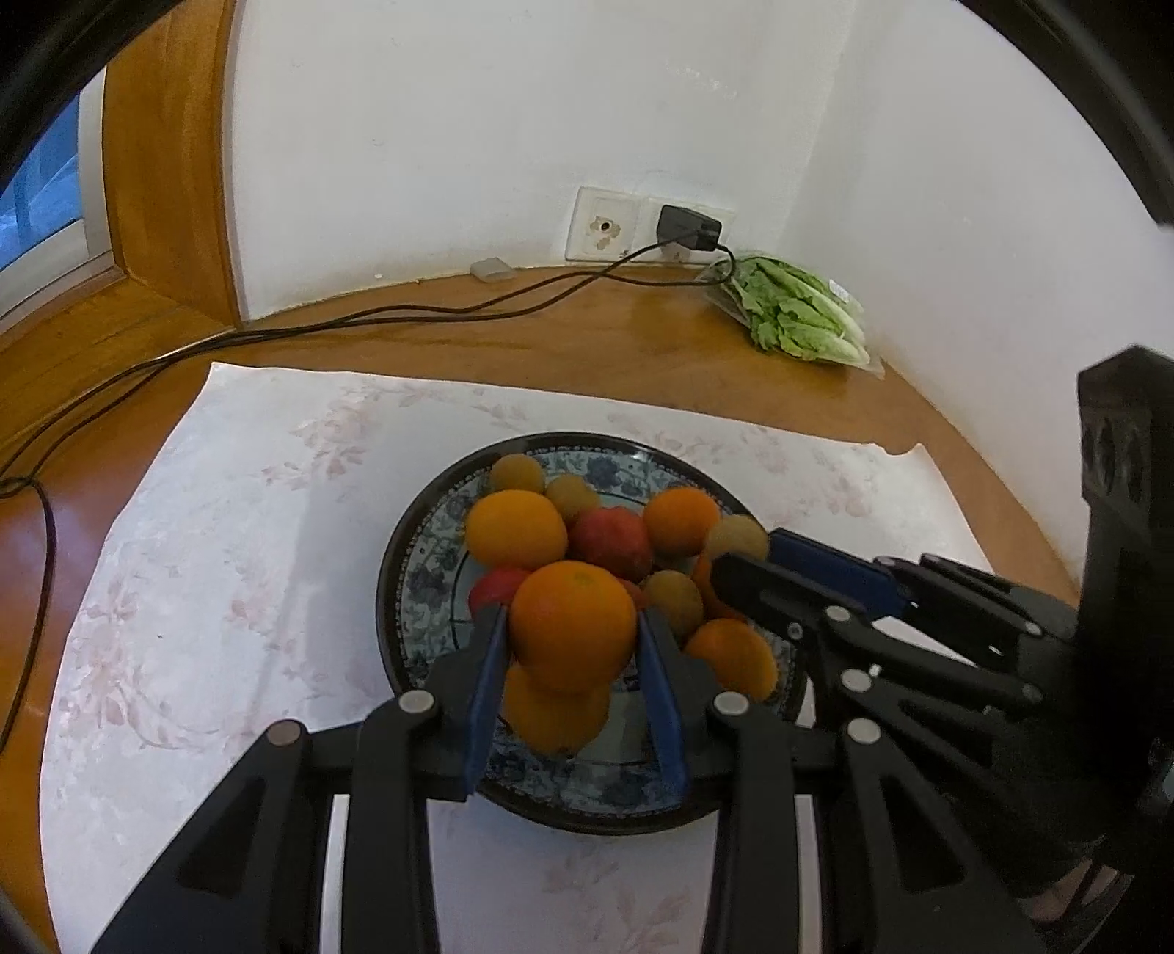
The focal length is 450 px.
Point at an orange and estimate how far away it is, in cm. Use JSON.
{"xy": [572, 617], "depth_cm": 10.6}
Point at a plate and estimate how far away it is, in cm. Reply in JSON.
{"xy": [609, 789], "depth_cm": 12.7}
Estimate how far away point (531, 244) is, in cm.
40.7
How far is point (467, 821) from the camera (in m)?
0.118
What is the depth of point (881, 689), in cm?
7.4
